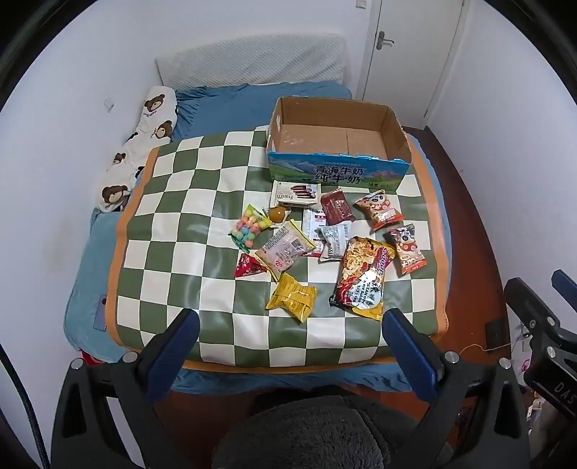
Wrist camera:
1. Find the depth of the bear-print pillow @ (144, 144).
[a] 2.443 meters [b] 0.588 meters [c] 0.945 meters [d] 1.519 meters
c
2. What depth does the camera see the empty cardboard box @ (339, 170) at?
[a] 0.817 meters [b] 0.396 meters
b
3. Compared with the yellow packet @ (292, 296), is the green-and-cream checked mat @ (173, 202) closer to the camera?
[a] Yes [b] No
b
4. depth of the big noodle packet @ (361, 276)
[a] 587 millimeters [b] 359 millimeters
b
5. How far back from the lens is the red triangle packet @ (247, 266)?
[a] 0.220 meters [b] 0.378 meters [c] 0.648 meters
b
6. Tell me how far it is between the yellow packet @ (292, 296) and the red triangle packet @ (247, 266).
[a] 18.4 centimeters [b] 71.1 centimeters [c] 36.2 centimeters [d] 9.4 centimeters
d
